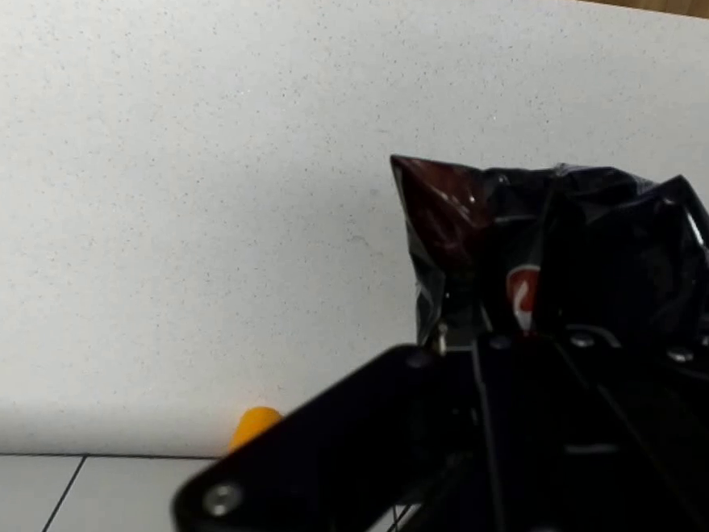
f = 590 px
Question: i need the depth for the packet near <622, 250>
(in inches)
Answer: 6.3 inches

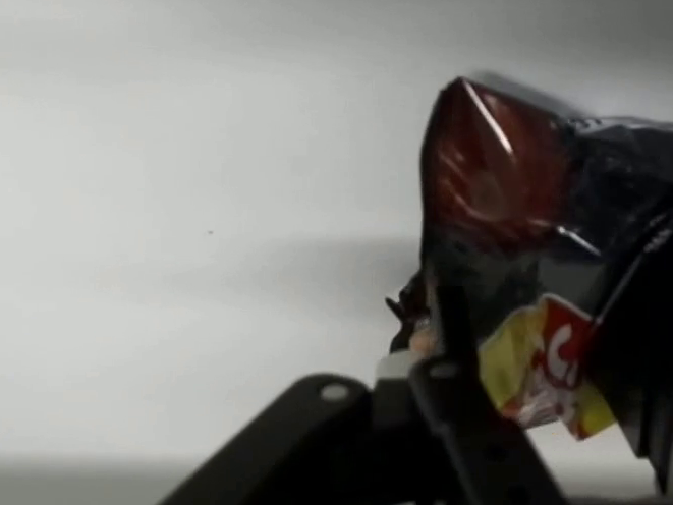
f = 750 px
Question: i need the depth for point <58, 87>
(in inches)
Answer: 7.5 inches

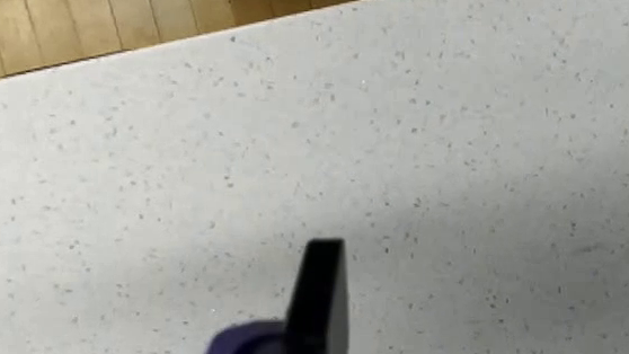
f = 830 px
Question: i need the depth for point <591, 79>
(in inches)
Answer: 17.0 inches

